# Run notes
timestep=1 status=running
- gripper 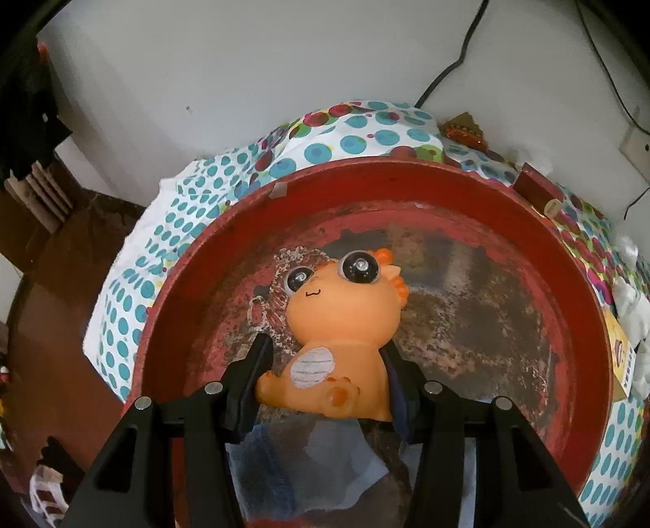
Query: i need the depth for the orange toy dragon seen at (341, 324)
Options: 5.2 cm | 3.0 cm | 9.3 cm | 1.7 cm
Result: 9.3 cm
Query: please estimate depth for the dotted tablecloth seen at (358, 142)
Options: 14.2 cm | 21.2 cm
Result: 21.2 cm
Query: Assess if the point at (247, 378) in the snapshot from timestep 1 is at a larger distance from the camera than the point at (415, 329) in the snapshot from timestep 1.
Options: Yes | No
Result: No
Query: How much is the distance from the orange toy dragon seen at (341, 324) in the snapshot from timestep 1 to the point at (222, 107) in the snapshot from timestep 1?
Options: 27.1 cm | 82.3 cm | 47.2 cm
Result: 47.2 cm
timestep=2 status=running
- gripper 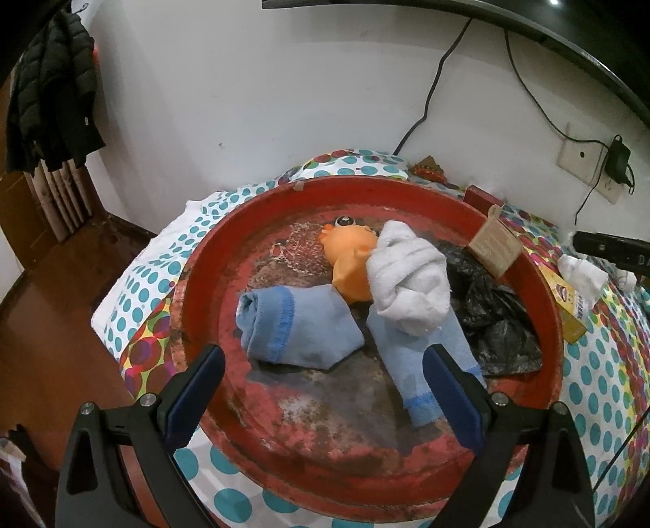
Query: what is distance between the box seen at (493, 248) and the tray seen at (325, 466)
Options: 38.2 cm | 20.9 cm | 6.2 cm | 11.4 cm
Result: 20.9 cm
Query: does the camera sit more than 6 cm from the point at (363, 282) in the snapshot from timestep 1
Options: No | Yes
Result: Yes
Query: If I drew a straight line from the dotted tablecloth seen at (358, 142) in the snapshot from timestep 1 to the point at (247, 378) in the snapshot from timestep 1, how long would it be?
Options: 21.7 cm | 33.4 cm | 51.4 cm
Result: 21.7 cm
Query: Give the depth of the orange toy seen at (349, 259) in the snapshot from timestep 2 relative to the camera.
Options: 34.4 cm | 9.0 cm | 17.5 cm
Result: 17.5 cm
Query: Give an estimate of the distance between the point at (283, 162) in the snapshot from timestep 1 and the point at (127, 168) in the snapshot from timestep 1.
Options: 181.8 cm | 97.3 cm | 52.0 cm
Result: 97.3 cm
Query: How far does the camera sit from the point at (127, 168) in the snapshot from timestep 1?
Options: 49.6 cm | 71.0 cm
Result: 71.0 cm
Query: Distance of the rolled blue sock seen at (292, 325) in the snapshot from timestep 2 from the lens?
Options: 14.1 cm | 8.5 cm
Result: 14.1 cm
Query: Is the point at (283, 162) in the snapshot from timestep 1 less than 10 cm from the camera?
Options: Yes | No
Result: No
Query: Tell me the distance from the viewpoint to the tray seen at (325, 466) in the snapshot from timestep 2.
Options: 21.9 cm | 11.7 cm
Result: 11.7 cm
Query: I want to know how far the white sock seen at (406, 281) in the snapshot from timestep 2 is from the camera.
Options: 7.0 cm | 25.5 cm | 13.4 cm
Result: 13.4 cm
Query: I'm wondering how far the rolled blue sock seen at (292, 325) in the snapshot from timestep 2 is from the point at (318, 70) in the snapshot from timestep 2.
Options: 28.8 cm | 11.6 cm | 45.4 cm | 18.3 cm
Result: 45.4 cm
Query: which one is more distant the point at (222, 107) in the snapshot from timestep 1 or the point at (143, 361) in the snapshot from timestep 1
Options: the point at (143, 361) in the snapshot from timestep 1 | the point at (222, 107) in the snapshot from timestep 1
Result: the point at (222, 107) in the snapshot from timestep 1
